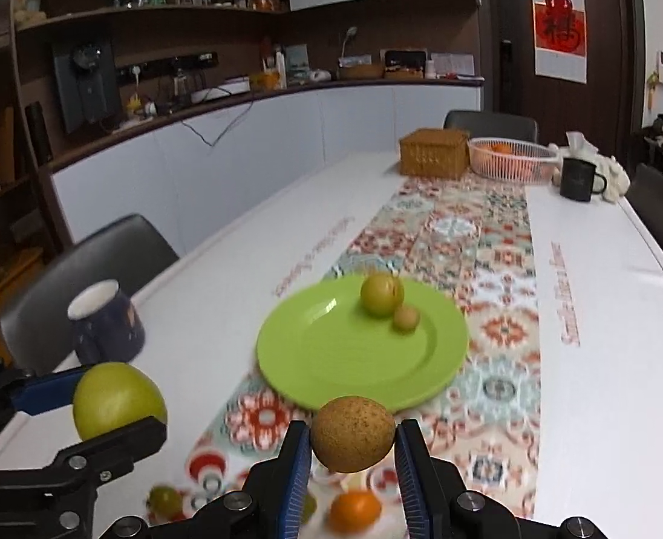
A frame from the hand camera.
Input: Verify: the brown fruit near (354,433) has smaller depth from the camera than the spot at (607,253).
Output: yes
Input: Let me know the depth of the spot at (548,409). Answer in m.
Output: 0.275 m
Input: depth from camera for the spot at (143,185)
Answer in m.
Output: 1.060 m
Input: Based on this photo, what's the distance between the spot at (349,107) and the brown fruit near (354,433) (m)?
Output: 2.060 m
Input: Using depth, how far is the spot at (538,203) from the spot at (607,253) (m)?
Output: 0.228 m
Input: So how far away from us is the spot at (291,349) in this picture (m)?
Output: 0.375 m
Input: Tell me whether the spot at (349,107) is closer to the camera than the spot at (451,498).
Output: no
